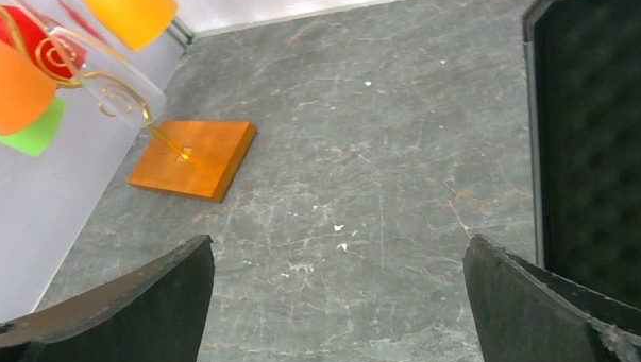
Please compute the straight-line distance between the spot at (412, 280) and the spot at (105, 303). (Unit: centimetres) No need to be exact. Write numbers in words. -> Thirty-six centimetres.
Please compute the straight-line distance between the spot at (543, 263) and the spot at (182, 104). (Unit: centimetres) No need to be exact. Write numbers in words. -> Sixty-eight centimetres.
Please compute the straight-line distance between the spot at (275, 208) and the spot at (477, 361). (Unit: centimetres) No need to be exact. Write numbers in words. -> Twenty-nine centimetres.
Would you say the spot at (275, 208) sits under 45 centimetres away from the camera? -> No.
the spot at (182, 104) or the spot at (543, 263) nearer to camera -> The spot at (543, 263).
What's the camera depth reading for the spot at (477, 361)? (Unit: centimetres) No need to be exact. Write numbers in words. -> Thirty-five centimetres.
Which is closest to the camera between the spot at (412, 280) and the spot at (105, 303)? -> The spot at (105, 303).
